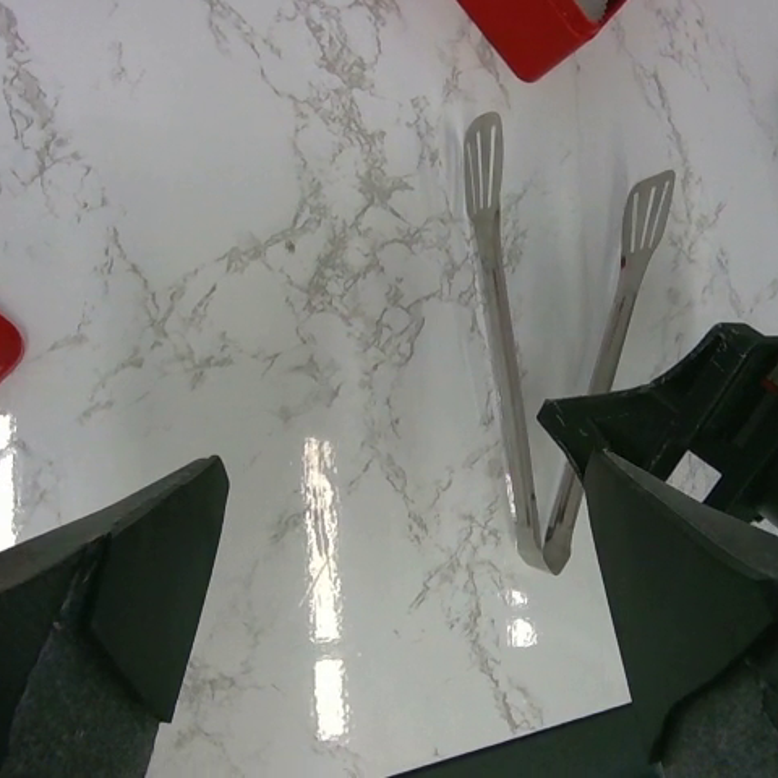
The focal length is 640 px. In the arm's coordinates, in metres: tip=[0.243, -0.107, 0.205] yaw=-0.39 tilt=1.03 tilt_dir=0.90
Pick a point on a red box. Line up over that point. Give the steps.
Red box: at (535, 33)
Spot straight below the gripper: (247, 458)
Offset right in the image: about 0.156 m
Offset up in the image: about 0.249 m
Image right, in the arm's axes = (cos(yaw), sin(yaw)) = (cos(-0.39), sin(-0.39)) = (0.925, -0.380)
Image up, in the arm's axes = (-sin(yaw), cos(yaw)) = (0.380, 0.925)
Move = offset right * image right + offset up * image up = 0.156 * (0.925, -0.380) + 0.249 * (0.380, 0.925) = (0.239, 0.171) m
Goal = tip + move = (0.243, -0.107) + (0.239, 0.171) = (0.482, 0.064) m
Distance to move = sqrt(0.239^2 + 0.171^2) = 0.294 m
Lined up already (within 0.02 m)? 0.294 >= 0.02, so no
